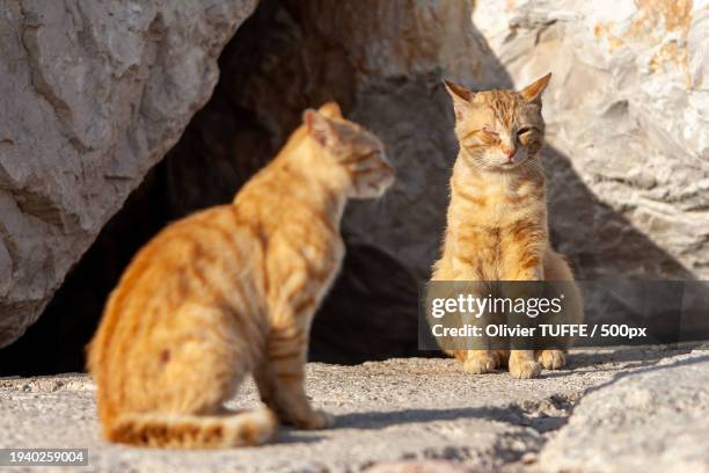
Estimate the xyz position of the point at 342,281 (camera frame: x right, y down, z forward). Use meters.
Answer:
(-0.08, 0.28, 6.44)

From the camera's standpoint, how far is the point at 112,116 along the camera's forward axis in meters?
4.58

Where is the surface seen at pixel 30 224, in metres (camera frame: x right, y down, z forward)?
(-1.42, -0.05, 4.45)

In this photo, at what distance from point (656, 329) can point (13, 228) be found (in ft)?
11.1

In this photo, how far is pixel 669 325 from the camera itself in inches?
219

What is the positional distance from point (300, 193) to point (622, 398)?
1.24 meters

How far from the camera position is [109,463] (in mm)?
2613

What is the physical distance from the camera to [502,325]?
4.74 meters

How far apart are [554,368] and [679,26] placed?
1.79 metres

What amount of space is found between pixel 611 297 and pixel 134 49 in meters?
2.87

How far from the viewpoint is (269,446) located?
278 cm

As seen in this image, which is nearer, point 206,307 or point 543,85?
point 206,307

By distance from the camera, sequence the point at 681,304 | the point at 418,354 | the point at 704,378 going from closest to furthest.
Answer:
the point at 704,378 < the point at 681,304 < the point at 418,354

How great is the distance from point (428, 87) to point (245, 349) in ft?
10.8

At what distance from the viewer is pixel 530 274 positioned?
453 cm

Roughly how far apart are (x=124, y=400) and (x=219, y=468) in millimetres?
367

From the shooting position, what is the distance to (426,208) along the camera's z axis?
5.98 meters

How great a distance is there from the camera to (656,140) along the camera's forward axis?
203 inches

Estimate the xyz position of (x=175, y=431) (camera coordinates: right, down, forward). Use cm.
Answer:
(-48, 52, 269)

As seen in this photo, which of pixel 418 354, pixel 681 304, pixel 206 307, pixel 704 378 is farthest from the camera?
pixel 418 354

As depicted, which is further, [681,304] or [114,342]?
[681,304]

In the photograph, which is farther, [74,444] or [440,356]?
[440,356]

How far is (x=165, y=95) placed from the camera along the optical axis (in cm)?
488
